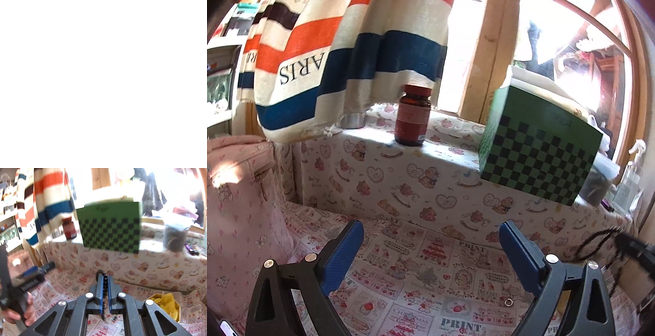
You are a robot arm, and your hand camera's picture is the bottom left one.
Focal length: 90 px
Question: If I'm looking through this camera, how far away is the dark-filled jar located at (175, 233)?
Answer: It's roughly 7.0 inches from the lens.

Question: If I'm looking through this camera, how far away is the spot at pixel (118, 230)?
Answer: It's roughly 8.1 inches from the lens.

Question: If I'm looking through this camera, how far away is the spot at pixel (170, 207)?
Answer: It's roughly 10.6 inches from the lens.

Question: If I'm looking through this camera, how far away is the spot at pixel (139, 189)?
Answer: It's roughly 20.8 inches from the lens.

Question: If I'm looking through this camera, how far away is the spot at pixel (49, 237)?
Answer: It's roughly 17.0 inches from the lens.

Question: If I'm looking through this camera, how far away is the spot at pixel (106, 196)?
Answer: It's roughly 8.0 inches from the lens.

